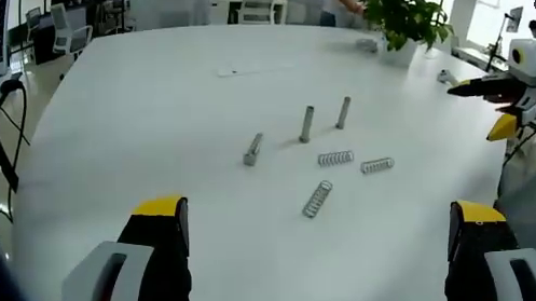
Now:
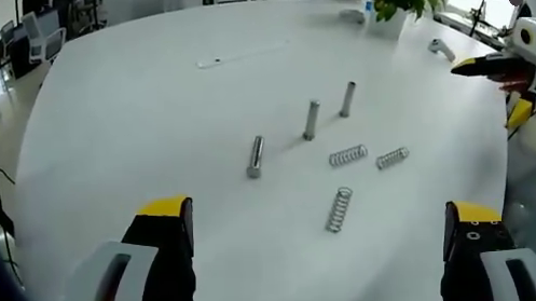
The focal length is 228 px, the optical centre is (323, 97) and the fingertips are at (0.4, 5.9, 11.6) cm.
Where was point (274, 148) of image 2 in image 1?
[271, 144]
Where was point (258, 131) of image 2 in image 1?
[259, 129]
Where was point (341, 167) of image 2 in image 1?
[328, 167]
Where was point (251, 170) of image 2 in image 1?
[247, 158]
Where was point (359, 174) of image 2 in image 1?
[344, 174]
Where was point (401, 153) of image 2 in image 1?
[387, 163]
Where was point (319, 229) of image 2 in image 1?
[298, 214]
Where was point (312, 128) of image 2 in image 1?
[307, 131]
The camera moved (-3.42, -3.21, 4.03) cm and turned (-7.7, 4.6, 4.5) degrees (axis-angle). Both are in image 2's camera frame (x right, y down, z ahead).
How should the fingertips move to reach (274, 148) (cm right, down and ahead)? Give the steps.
Match in image 1: (271, 144)
Lens distortion: small
Corrected for the turn = (271, 144) rotated by (7.7, -4.6, -4.5) degrees = (255, 118)
Disparity in y = 118 - 148 = -30 px
Pixels from centre = 118 - 97 = 21 px
Depth = (focal length · move down - pixels from centre · move ahead) / disparity = (228 · (-3.21) - 21 · 4.03) / (-30) = (-731.88 - 84.63) / (-30) = -816.51 / (-30) = 27.2 cm
Right of the camera ≈ -6.0 cm
Down from the camera ≈ 6.2 cm
Offset = (right, down, depth) - fingertips = (-6.0, 6.2, 27.2) - (0.4, 5.9, 11.6) = (-6.4, 0.3, 15.6) cm
Is that point where the fingertips would close? no
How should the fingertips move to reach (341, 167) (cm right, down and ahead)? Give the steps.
Match in image 1: (328, 167)
Lens distortion: small
Corrected for the turn = (328, 167) rotated by (7.7, -4.6, -4.5) degrees = (314, 135)
Disparity in y = 135 - 167 = -32 px
Pixels from centre = 135 - 97 = 38 px
Depth = (focal length · move down - pixels from centre · move ahead) / disparity = (228 · (-3.21) - 38 · 4.03) / (-32) = (-731.88 - 153.14) / (-32) = -885.02 / (-32) = 27.7 cm
Right of the camera ≈ 2.3 cm
Down from the camera ≈ 8.8 cm
Offset = (right, down, depth) - fingertips = (2.3, 8.8, 27.7) - (0.4, 5.9, 11.6) = (1.9, 2.9, 16.1) cm
Is that point where the fingertips would close? no
